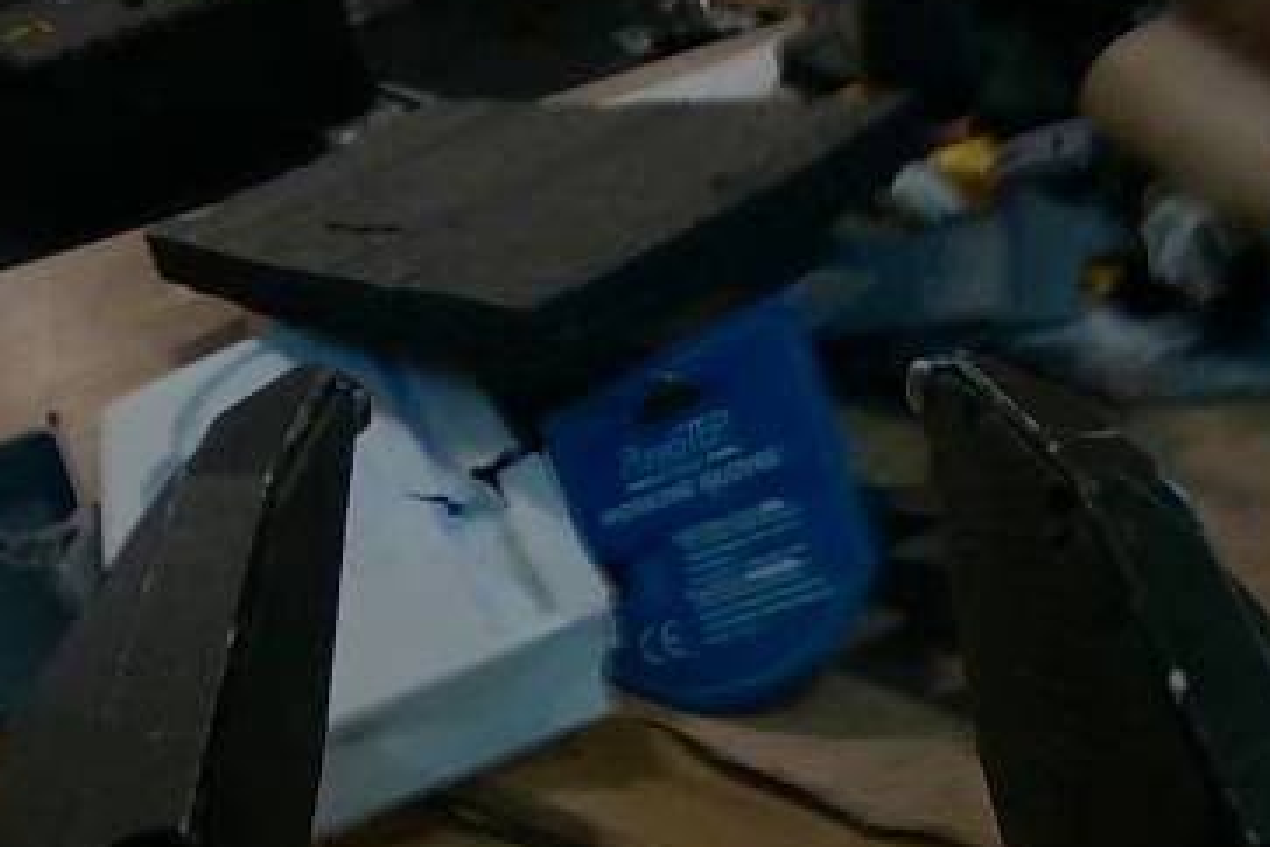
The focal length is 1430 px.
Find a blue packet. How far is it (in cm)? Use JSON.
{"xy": [715, 512], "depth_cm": 33.6}
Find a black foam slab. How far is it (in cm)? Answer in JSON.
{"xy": [533, 218], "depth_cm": 43.7}
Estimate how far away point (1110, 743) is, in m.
0.08
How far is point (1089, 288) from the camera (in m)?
0.42
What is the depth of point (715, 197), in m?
0.41
